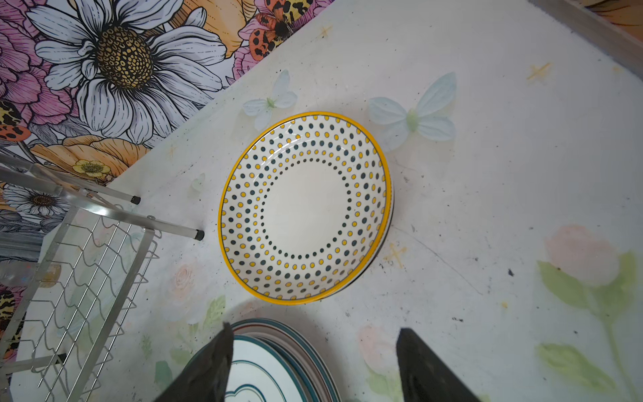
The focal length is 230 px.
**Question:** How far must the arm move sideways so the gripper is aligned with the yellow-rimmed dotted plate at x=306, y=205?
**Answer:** 1.4 centimetres left

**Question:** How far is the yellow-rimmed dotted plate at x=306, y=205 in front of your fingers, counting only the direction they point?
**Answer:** 19.4 centimetres

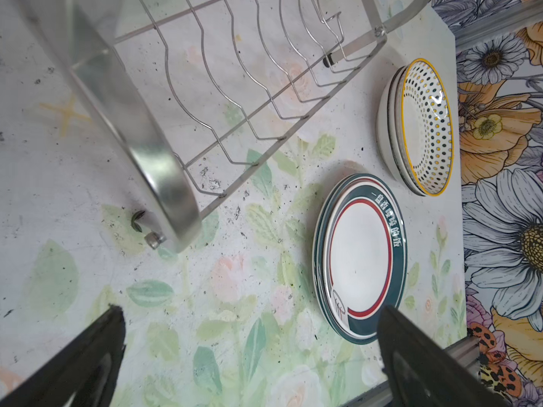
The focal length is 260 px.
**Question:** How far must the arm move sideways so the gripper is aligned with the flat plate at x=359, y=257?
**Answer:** 14.3 centimetres right

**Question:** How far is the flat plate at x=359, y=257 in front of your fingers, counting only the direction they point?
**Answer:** 20.2 centimetres

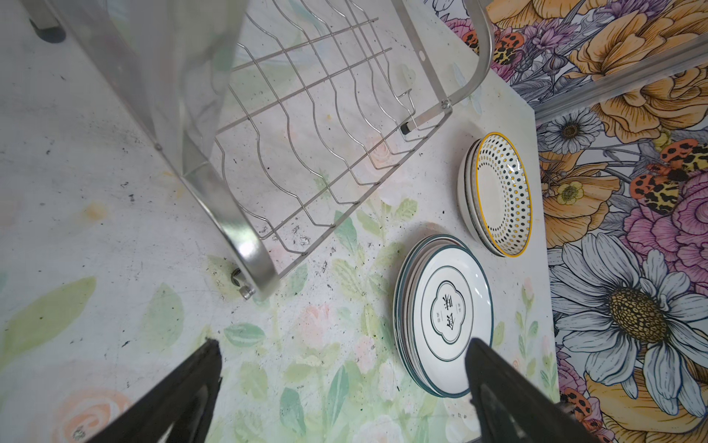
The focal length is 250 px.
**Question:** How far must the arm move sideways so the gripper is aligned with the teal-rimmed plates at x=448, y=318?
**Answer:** 14.6 centimetres right

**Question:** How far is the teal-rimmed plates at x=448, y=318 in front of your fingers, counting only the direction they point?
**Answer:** 19.0 centimetres

